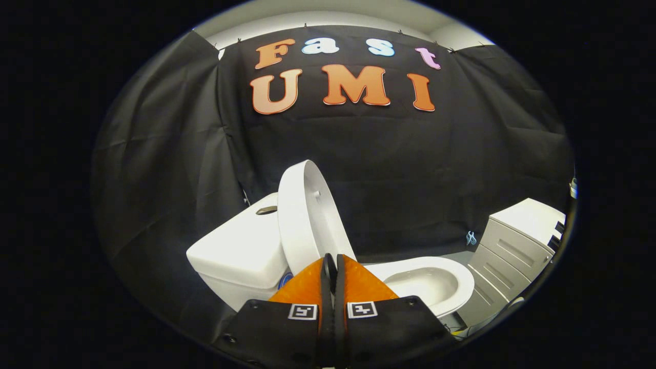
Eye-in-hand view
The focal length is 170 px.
Question: Which one is farther, camera-wise: the point at (x=308, y=302) or the point at (x=368, y=98)?
Answer: The point at (x=368, y=98)

Question: What distance separates the point at (x=273, y=184) from the point at (x=314, y=134)?
Answer: 440 mm

Question: Nearer to camera: the point at (x=314, y=134), or the point at (x=353, y=220)?
Answer: The point at (x=314, y=134)

Question: Tell me how far it is between the point at (x=308, y=302) and the point at (x=368, y=98).
Answer: 1034 mm

Question: Where along the depth axis is the point at (x=273, y=184), counting from the camera?
Answer: 1023 mm

Question: What is the distance between the point at (x=353, y=220) and the point at (x=434, y=215), measured point to point?
Answer: 578 mm

